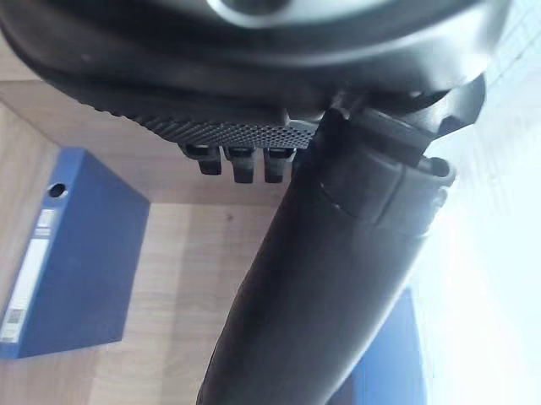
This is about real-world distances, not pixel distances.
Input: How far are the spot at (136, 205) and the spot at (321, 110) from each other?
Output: 59.2 centimeters.
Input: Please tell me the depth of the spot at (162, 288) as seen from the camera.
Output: 54.3 centimeters.
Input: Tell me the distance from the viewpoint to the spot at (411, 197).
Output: 4.9 centimeters.
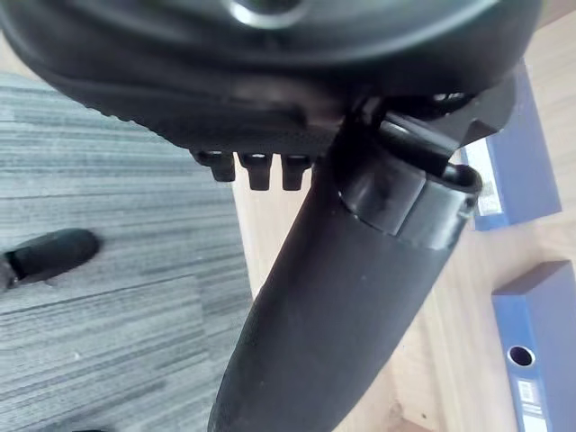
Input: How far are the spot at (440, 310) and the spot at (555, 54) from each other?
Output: 46.8 centimeters.
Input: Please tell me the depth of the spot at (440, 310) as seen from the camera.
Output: 27.9 centimeters.
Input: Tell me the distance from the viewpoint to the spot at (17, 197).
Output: 44.8 centimeters.
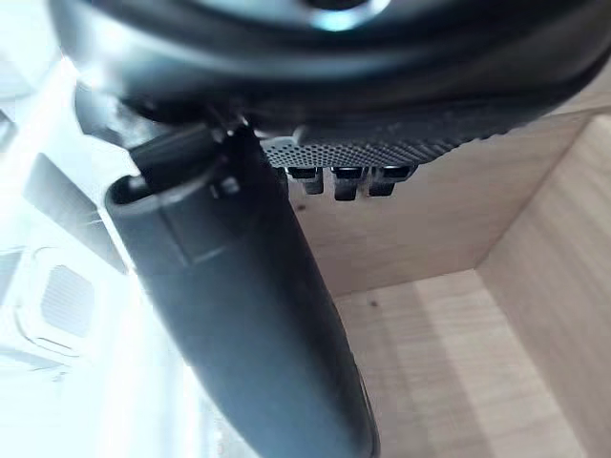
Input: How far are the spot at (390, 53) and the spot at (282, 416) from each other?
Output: 8.1 centimeters.
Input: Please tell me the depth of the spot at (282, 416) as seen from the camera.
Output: 7.1 centimeters.
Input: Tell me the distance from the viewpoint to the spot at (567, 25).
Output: 4.5 centimeters.
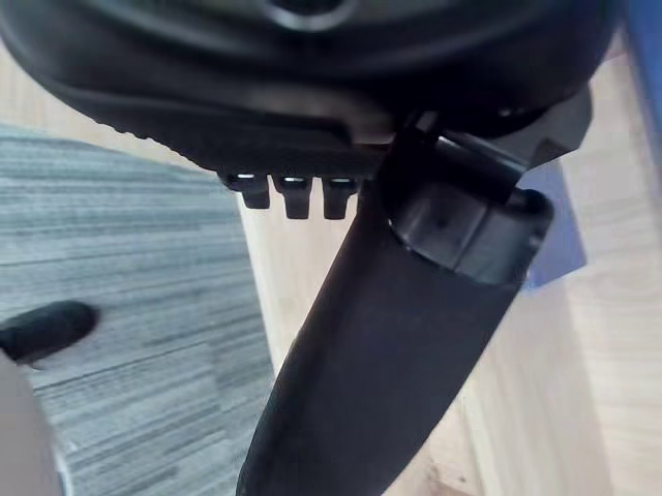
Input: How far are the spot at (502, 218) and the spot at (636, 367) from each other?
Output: 63.6 centimeters.
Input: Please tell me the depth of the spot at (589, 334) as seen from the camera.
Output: 52.1 centimeters.
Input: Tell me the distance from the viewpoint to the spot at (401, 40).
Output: 3.6 centimeters.
